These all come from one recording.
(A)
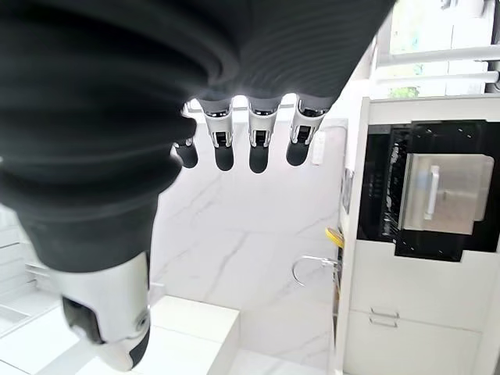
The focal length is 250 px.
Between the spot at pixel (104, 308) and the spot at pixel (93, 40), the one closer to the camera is the spot at pixel (93, 40).
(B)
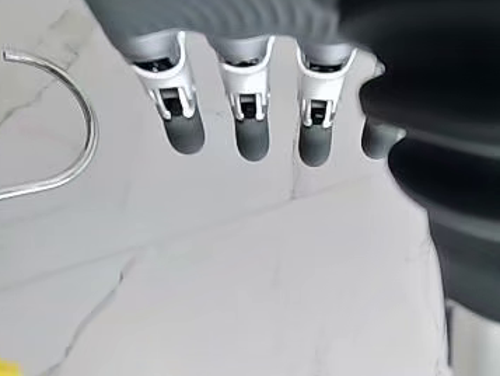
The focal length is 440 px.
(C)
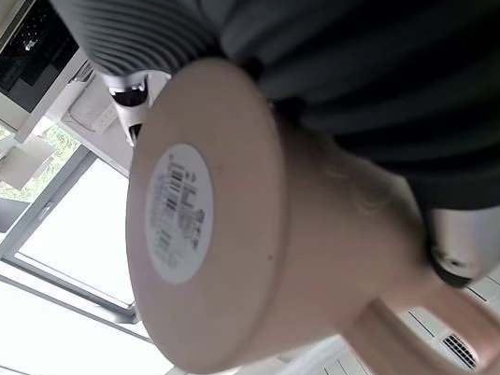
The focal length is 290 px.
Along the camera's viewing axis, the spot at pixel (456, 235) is 78 mm out.
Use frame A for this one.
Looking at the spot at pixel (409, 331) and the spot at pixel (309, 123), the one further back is the spot at pixel (409, 331).
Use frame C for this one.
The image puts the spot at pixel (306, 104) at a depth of 60 mm.
